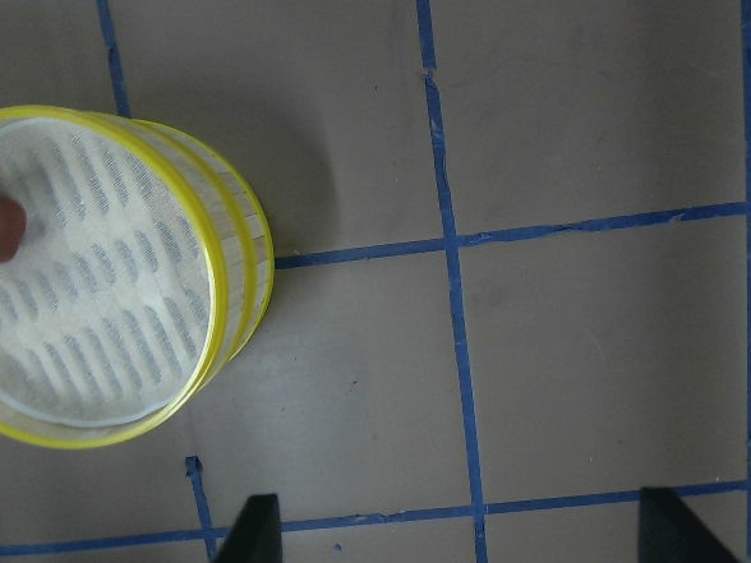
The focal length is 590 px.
| TCP delta to the yellow-rimmed round steamer tray at pixel (137, 281) | Left by 20 centimetres, up by 4 centimetres, forward by 25 centimetres. |
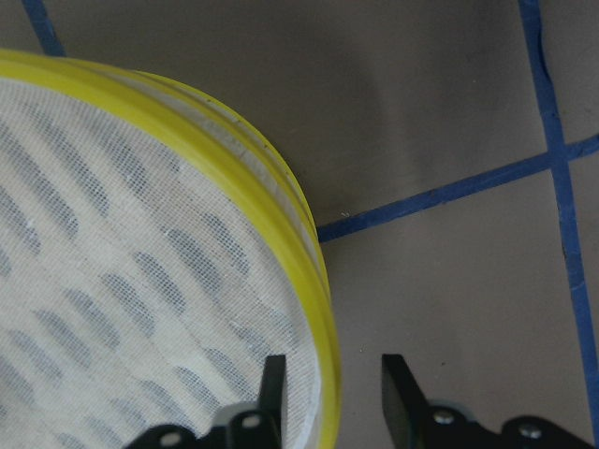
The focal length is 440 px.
| TCP delta to the yellow-rimmed round steamer tray at pixel (163, 267) | Left by 7 centimetres, up by 4 centimetres, forward by 1 centimetre. |
